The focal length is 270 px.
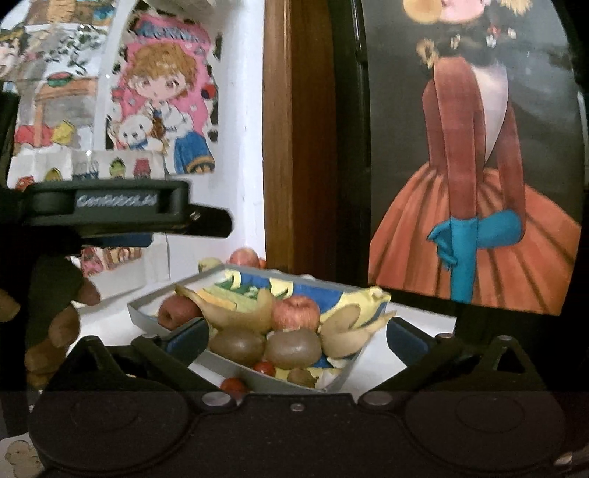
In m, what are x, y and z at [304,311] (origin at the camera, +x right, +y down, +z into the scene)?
(0.010, 0.075, 0.348)

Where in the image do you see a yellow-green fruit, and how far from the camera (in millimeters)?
[210,263], 575 millimeters

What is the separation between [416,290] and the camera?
70.3cm

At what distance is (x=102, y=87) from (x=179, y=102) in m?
0.171

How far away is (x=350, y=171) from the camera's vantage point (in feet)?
2.365

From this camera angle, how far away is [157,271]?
19.58 inches

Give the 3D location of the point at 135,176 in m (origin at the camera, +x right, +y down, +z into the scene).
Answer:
(-0.294, -0.141, 0.427)

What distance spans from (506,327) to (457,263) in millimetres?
243

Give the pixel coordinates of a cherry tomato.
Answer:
(264, 368)

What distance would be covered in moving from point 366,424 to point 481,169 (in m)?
0.686

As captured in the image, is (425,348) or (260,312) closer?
(425,348)

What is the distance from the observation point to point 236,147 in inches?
24.23

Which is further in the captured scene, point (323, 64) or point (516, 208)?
point (323, 64)

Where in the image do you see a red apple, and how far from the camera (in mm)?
(245, 257), 601 mm

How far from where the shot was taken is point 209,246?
23.66 inches

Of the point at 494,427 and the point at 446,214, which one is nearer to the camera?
the point at 494,427

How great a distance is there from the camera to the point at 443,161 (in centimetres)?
57.9

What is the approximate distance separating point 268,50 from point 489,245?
0.711 meters

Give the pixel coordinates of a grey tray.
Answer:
[147,313]

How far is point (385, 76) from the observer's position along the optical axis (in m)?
0.589

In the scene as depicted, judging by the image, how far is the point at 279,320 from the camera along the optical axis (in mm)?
346
